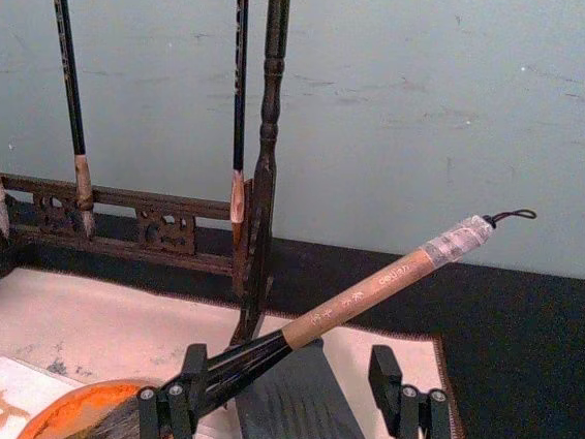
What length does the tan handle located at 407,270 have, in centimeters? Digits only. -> 8.1
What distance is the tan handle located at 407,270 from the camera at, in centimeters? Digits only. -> 19.8
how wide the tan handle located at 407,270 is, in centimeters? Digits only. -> 1.3
